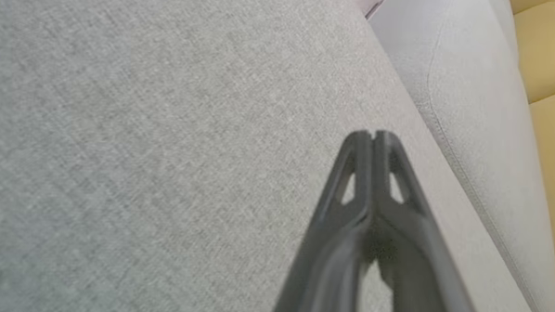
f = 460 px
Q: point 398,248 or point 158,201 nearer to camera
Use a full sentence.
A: Of point 398,248 and point 158,201, the one in front from the camera's view is point 398,248.
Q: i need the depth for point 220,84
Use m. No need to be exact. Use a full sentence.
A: Along the camera's viewing axis, point 220,84 is 0.20 meters out.
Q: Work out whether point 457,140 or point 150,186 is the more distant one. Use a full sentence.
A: Between point 457,140 and point 150,186, the greater distance from the camera belongs to point 457,140.
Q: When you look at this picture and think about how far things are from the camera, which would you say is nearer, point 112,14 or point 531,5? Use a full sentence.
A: When point 112,14 and point 531,5 are compared by distance to the camera, the closer is point 112,14.
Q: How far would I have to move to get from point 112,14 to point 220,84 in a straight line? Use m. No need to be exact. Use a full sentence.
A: The direct distance between point 112,14 and point 220,84 works out to 0.05 meters.
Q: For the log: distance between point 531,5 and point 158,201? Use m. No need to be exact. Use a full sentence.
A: Point 531,5 and point 158,201 sit about 2.80 meters from each other.
